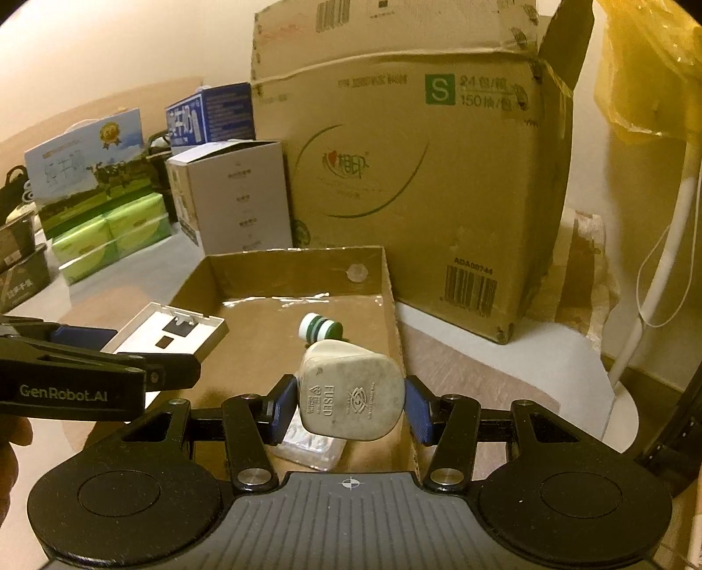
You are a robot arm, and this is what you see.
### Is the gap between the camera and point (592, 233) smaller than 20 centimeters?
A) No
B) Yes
A)

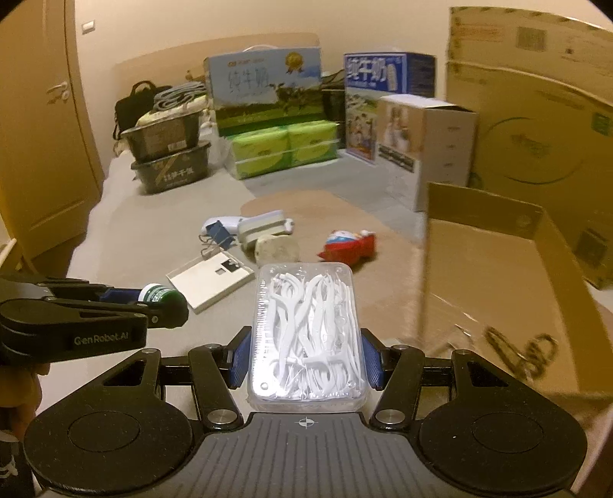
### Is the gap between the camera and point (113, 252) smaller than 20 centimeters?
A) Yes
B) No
B)

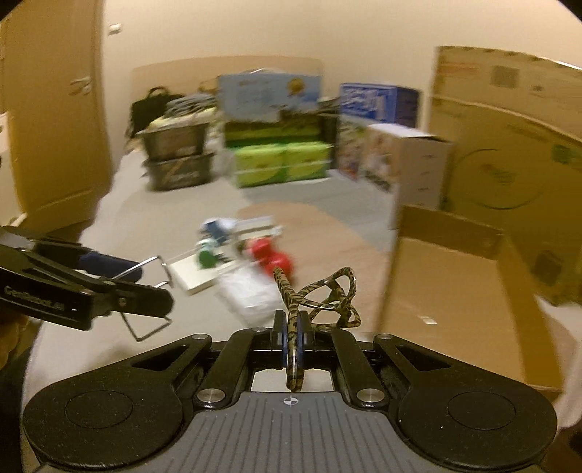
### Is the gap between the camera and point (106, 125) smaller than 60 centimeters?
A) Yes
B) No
B)

